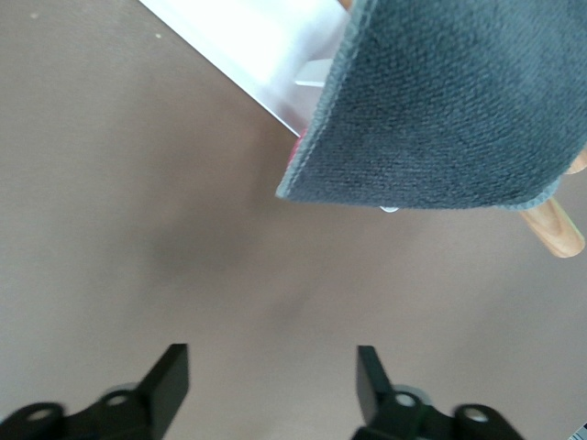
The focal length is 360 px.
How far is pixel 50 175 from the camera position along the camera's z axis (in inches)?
7.92

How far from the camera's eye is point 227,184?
23.3 cm

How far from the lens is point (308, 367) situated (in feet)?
1.055

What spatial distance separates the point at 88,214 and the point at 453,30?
213 millimetres

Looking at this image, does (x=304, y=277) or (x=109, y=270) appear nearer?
(x=109, y=270)

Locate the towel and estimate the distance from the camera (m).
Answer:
[439, 101], 0.103 m

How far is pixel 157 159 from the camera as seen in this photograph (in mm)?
214

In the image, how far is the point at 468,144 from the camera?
112 mm

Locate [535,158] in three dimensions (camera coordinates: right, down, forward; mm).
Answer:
(81, -22, 119)

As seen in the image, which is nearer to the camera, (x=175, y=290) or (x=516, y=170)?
(x=516, y=170)

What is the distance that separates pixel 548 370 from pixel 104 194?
540 millimetres

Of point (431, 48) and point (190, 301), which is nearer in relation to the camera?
point (431, 48)

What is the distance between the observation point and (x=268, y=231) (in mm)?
255

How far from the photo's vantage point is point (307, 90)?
0.725 feet

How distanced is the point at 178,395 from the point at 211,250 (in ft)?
0.384

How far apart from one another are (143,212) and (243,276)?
8.4 centimetres

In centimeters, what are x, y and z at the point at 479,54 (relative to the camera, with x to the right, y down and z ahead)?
(5.1, -4.8, 9.9)

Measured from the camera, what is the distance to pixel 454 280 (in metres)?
0.331
